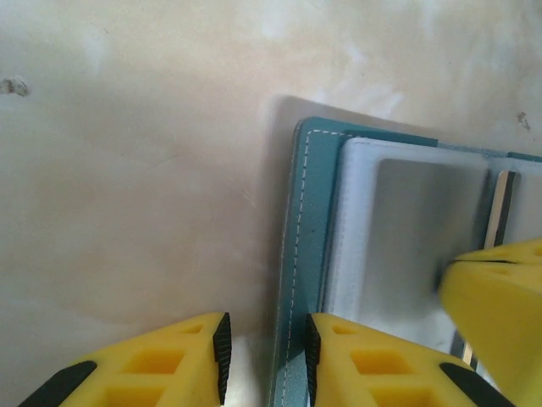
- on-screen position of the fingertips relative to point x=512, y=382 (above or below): above
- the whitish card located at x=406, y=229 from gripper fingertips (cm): 5.3
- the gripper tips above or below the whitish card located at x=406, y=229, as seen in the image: below
